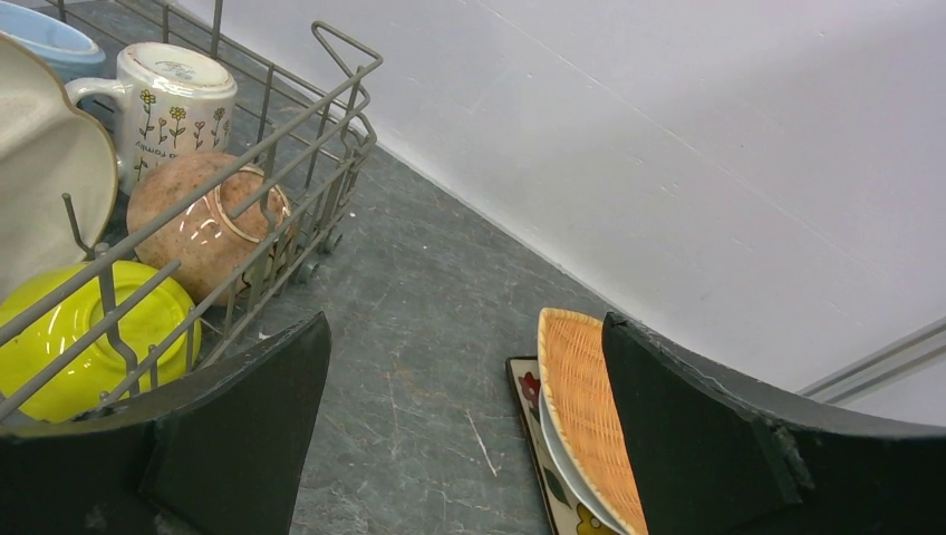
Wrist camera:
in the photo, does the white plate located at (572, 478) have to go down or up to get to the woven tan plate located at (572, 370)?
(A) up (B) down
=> A
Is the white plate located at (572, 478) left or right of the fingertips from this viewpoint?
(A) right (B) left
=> A
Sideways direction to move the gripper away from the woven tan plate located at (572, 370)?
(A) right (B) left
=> B
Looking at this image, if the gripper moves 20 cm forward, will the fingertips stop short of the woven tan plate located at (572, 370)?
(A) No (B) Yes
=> A
